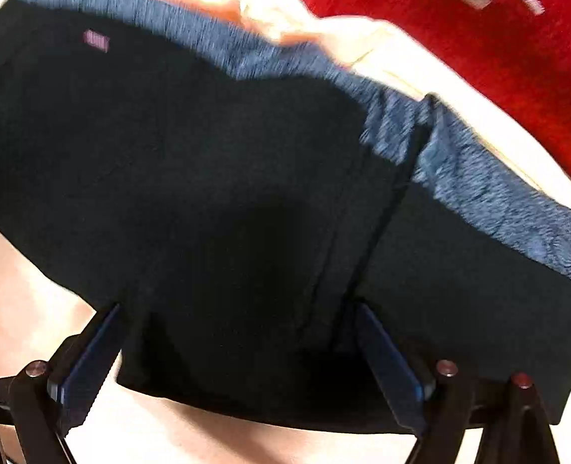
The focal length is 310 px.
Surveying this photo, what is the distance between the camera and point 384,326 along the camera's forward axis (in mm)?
106

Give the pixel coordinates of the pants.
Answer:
(196, 179)

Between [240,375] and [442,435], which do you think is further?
[240,375]

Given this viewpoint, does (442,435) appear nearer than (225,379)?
Yes

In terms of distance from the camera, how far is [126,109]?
156 mm

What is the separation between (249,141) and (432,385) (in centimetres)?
14.1

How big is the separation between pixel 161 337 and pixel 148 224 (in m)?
0.059

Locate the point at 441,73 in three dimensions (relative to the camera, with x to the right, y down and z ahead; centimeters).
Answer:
(12.1, -11.4, 18.7)

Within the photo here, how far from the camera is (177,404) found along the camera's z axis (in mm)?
141

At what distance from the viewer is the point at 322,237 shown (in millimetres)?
156

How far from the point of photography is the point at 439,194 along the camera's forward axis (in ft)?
0.574

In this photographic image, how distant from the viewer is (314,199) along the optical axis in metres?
0.160

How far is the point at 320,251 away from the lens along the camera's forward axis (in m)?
0.155

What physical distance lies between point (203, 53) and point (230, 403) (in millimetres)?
205

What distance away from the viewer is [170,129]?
158 mm

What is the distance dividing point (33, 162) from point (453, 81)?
298 mm

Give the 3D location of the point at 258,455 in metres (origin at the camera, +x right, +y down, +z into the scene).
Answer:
(-0.010, 0.130, 0.145)
